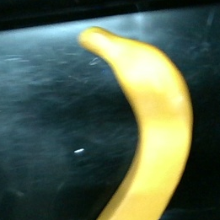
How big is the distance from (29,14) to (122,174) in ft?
0.466

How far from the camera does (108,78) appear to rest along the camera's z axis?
25.1 cm

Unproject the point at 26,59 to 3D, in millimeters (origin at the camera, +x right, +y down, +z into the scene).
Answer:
(-63, -38, 248)

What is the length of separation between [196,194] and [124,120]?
0.286ft

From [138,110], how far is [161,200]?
0.059 metres

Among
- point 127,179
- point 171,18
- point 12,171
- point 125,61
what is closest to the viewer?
point 125,61

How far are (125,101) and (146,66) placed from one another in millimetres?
62

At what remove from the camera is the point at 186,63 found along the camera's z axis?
0.250 metres

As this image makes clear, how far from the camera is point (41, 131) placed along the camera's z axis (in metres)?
0.258

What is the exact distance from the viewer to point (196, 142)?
26.1cm

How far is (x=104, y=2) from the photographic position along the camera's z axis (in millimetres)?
235

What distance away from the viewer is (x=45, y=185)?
26.7cm

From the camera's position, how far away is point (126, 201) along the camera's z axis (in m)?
0.216

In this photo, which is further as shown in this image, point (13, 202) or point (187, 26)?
point (13, 202)

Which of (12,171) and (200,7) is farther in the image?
(12,171)

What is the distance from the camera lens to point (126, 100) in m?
0.254

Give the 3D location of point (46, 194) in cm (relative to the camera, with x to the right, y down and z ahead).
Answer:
(-5.3, 7.1, 26.8)
